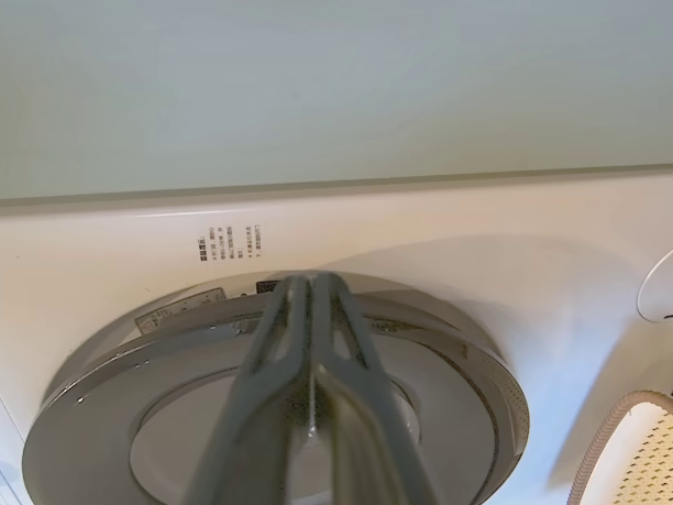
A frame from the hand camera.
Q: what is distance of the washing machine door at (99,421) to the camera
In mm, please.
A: 428 mm or so.
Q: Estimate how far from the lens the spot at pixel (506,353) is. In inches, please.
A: The camera is 20.2 in from the spot at pixel (506,353).
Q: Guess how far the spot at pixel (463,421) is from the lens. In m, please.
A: It's 0.511 m away.
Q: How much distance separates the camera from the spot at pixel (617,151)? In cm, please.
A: Looks like 39.3 cm.
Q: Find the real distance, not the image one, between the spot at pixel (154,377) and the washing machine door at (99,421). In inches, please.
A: Somewhere around 2.5 in.
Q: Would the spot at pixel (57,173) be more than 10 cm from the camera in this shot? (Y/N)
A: Y
